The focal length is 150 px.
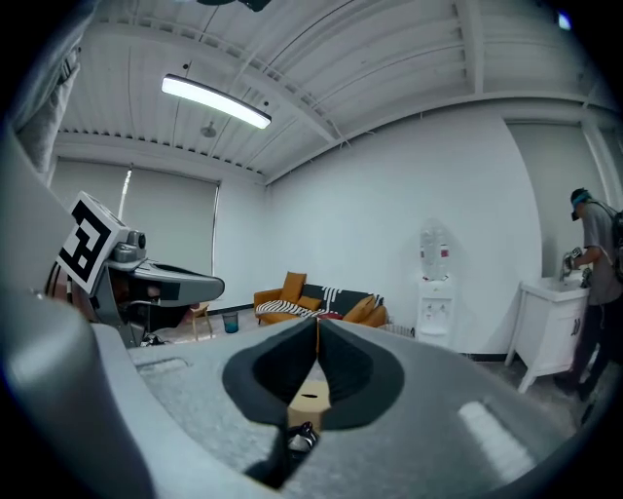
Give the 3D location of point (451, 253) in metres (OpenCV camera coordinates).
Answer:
(1.287, 0.086, 1.089)

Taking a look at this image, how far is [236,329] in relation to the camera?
186.3 centimetres

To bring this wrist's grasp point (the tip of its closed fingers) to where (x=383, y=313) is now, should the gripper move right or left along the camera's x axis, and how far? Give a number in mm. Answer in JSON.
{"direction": "right", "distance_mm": 732}

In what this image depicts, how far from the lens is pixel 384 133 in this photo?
1552 mm

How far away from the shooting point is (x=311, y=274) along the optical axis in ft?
7.393

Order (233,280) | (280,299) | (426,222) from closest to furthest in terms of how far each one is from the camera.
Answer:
(426,222)
(280,299)
(233,280)

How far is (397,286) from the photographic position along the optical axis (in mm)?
1419

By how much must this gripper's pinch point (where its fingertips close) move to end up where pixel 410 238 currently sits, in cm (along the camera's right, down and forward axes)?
(100.4, -12.0, 126.3)

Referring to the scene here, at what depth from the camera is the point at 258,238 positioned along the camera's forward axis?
121.88 inches

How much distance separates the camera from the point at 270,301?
7.075 feet

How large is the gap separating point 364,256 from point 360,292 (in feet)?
1.428

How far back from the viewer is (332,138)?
71.41 inches

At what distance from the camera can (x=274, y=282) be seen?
9.487ft

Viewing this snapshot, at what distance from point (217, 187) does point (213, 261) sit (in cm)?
149.6

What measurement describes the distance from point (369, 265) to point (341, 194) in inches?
40.60

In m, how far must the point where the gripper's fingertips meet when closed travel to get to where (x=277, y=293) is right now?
2.420

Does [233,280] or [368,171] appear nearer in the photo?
[368,171]

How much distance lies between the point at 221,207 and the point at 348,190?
2.385 metres

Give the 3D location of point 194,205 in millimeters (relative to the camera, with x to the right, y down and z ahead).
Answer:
(-2238, -741, 2271)

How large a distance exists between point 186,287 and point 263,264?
10.504 feet

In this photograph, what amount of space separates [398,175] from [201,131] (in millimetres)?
2341

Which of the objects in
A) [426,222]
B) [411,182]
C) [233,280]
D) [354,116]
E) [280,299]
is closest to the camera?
[426,222]

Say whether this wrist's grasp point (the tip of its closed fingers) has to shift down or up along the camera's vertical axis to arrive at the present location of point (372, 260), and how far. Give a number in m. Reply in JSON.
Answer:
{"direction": "down", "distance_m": 0.131}

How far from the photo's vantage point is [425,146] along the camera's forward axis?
1231 millimetres

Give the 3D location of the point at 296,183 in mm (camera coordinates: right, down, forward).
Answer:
(-328, -1148, 2648)

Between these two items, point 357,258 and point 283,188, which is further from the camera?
point 283,188

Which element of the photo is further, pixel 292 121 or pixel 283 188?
pixel 283 188
